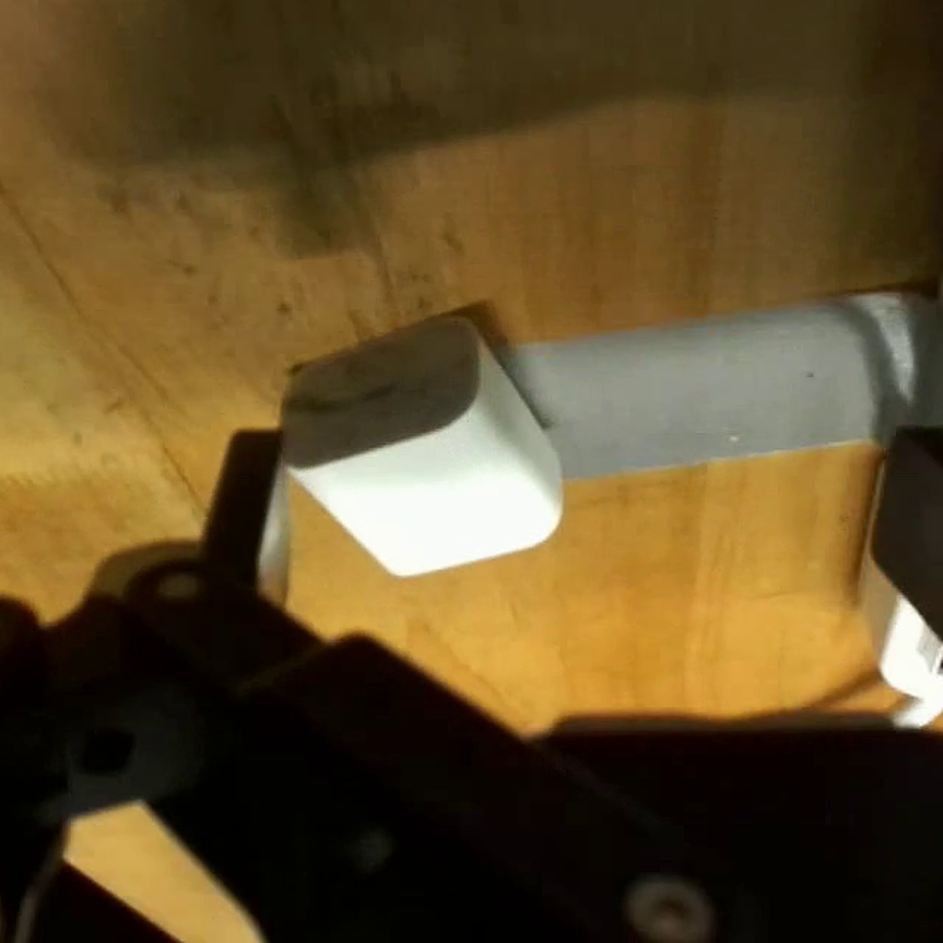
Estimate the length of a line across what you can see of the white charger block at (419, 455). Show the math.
Real size: about 4.9 cm
Edges: (376, 338), (460, 563)
Size in pixels = sqrt((460 - 376)^2 + (563 - 338)^2) = 240 px
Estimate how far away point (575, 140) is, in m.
0.174
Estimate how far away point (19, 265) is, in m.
0.196
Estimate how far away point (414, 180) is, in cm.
18.0
